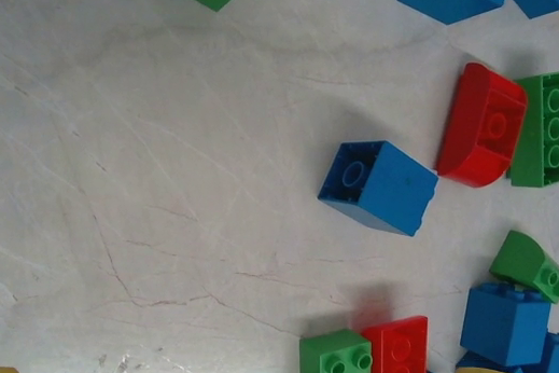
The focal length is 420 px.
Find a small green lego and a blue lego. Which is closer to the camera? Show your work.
Small green lego: pixel (522, 262), depth ≈ 25.7 cm
Blue lego: pixel (376, 185), depth ≈ 18.8 cm
Depths: 18.8 < 25.7
Closer to the camera: blue lego
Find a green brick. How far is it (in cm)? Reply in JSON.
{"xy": [336, 359], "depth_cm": 20.7}
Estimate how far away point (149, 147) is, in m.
0.178
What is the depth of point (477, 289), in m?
0.265
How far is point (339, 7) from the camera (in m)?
0.202
